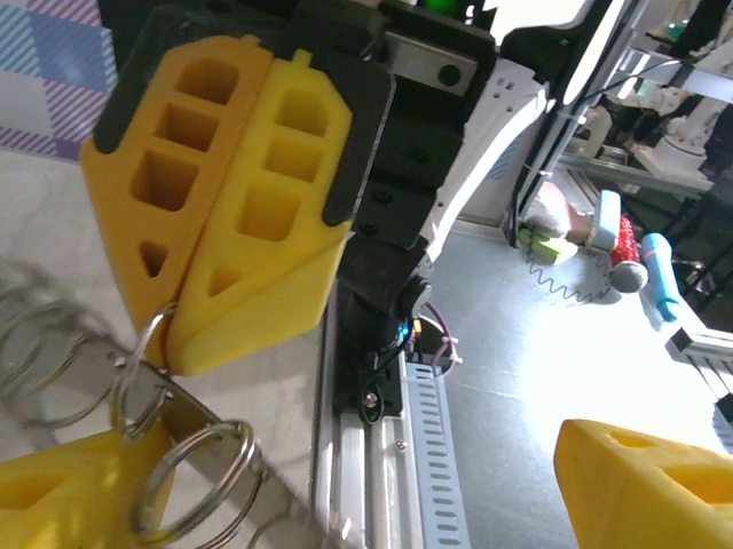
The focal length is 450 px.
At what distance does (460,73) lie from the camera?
119 millimetres

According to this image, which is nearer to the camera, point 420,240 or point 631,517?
point 631,517

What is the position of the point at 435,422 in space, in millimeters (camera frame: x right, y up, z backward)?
(76, -147, -451)

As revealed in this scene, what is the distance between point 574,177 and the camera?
104.1 cm

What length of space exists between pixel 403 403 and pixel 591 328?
12.86 inches

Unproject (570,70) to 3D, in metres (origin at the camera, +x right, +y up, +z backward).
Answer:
(0.187, 0.183, -0.396)

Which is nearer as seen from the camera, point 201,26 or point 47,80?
point 201,26

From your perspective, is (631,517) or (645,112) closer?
(631,517)

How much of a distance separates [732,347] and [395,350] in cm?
52.3

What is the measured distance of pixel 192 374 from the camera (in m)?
0.080

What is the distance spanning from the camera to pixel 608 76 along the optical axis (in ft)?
1.956

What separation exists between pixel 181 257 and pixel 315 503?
13.60 inches

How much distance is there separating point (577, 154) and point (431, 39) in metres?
1.152

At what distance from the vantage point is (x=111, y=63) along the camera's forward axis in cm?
61.9

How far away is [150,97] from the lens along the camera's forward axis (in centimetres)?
8.4

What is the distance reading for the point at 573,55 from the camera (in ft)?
1.276

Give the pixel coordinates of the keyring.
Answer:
(173, 406)

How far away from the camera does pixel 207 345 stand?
77 millimetres
